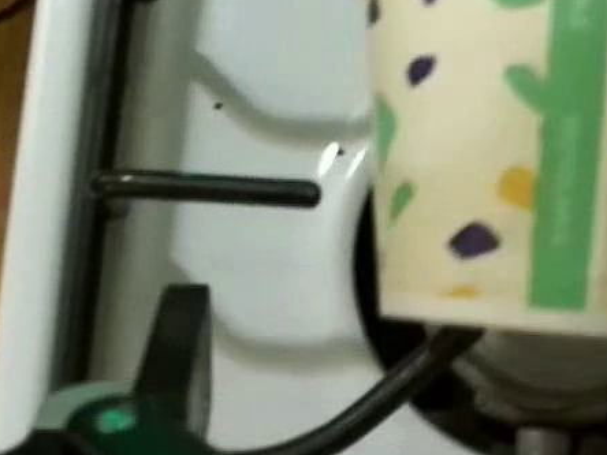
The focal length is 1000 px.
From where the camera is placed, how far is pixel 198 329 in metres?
0.140

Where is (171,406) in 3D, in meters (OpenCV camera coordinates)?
(-0.016, 0.022, 0.124)

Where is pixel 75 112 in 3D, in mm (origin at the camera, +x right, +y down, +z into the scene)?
(-57, -29, 251)

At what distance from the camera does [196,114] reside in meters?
0.270

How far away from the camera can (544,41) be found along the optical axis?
12.8cm

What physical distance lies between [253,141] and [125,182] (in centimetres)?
5.7

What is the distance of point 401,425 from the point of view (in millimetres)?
249

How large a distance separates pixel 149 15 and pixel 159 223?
5.6cm

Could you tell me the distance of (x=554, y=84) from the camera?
12.8 centimetres

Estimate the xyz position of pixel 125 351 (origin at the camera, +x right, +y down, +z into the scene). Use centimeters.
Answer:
(-4.5, 3.1, 25.1)

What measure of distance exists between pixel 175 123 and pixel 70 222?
0.141ft

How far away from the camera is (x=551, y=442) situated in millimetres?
246

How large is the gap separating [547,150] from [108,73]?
0.149 metres

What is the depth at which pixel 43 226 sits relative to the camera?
0.246 meters

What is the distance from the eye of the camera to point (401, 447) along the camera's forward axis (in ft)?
0.815

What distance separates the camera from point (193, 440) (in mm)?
112
